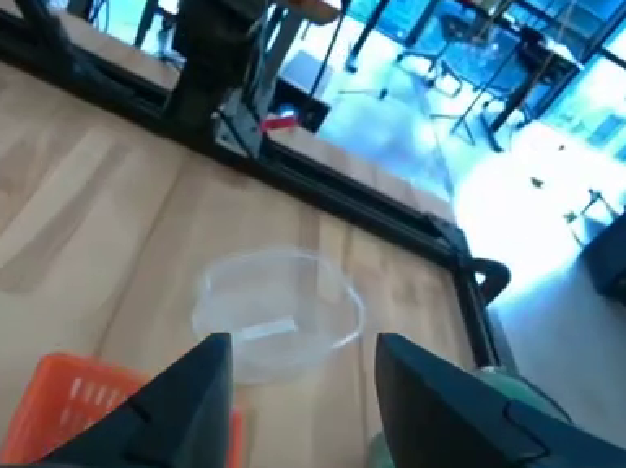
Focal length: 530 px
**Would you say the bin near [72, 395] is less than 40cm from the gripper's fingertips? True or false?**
true

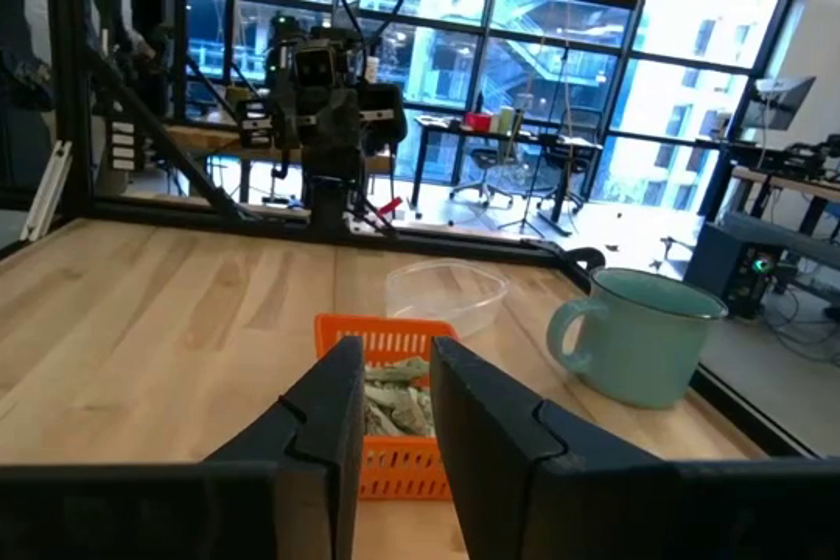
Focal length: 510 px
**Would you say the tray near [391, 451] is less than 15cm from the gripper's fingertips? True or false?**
false

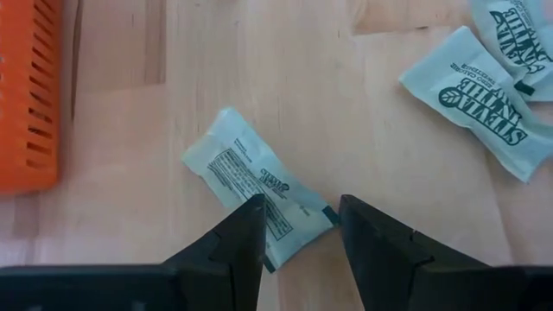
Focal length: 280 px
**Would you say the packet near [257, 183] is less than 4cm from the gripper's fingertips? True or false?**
true

